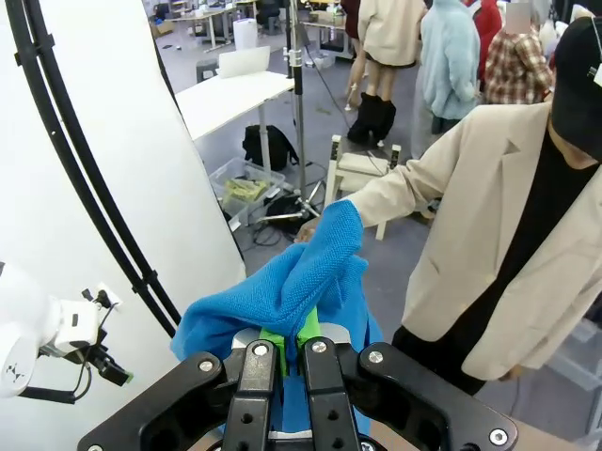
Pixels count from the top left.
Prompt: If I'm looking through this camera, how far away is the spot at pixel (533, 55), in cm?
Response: 137.6 centimetres

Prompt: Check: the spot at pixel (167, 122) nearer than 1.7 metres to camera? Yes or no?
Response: yes

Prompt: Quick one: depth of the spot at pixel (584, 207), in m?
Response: 0.420 metres

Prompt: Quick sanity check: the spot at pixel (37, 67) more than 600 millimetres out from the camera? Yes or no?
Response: no

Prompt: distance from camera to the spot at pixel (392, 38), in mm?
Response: 2305 millimetres

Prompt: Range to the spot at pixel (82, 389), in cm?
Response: 77.6 centimetres

